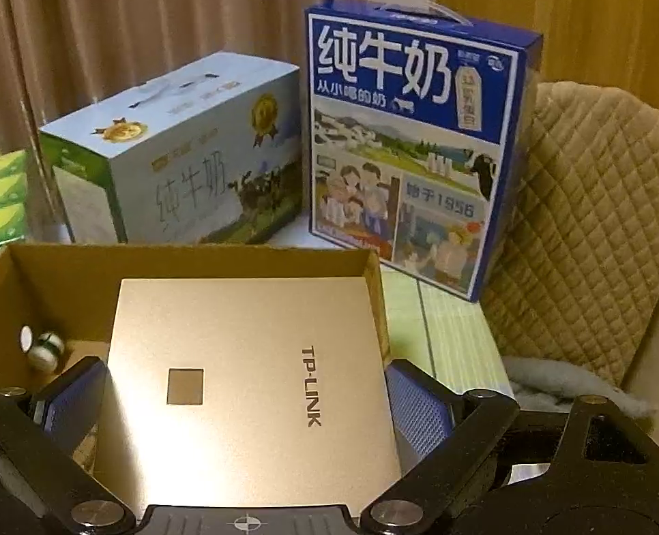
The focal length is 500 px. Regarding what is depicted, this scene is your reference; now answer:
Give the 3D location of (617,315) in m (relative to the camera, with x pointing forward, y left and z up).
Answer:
(0.715, -0.459, -0.078)

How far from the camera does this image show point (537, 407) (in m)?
0.685

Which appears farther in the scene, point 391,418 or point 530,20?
point 530,20

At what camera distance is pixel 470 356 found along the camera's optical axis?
488 millimetres

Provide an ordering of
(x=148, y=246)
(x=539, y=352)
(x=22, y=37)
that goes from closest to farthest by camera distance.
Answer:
(x=148, y=246) < (x=539, y=352) < (x=22, y=37)

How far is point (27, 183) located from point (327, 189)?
14.62 inches

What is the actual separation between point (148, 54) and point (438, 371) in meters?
1.186

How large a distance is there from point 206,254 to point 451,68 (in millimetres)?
265

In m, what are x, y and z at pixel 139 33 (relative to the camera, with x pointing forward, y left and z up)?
(1.213, 0.500, 0.641)

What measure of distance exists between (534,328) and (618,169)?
26.0 cm

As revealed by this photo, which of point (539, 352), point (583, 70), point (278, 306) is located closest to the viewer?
point (278, 306)

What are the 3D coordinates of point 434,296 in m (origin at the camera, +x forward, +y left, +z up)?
(0.553, -0.116, -0.032)

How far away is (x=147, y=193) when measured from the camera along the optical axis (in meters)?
0.423

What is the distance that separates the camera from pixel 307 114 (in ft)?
1.754

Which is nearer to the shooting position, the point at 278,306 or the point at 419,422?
the point at 419,422

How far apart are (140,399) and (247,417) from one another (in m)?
0.029

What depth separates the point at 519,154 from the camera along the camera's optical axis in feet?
1.531

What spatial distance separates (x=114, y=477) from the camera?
109mm

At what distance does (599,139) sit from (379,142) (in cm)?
30.3

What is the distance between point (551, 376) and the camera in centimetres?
72.0

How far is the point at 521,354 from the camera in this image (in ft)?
2.423

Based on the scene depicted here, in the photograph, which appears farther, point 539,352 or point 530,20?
point 539,352

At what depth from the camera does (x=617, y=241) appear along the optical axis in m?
0.648
